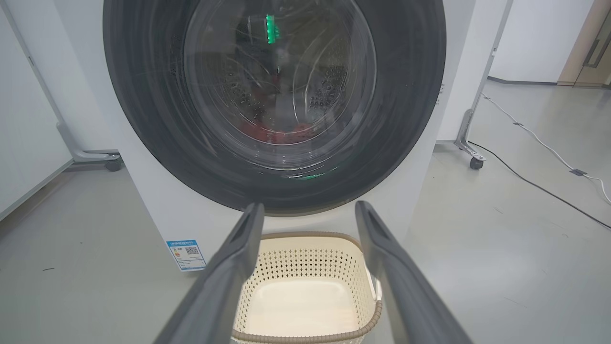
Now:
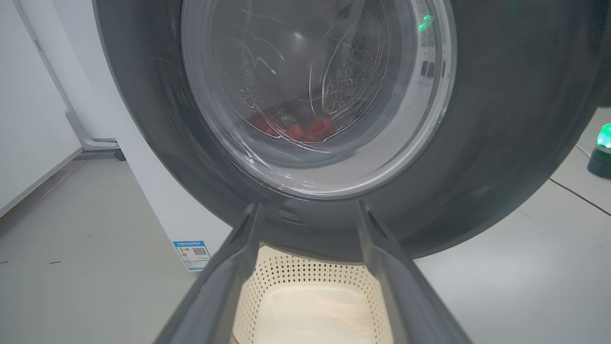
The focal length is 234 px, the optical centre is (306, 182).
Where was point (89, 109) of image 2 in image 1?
[80, 122]
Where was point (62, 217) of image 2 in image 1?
[54, 226]
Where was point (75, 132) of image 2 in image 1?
[66, 144]
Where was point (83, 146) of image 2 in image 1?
[74, 158]
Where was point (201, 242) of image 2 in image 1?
[193, 241]
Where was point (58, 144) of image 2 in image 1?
[50, 156]
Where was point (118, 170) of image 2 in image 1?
[110, 180]
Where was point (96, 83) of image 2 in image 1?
[101, 94]
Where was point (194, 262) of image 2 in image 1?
[186, 261]
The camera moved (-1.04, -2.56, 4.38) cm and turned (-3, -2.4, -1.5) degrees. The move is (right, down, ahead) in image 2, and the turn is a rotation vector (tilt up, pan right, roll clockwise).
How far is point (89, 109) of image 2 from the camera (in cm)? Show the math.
Match in image 1: (80, 122)
Lens distortion: too large to triangulate
Estimated depth ≈ 85.3 cm
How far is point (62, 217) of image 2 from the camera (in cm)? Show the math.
Match in image 1: (54, 226)
Lens distortion: too large to triangulate
Estimated depth ≈ 62.5 cm
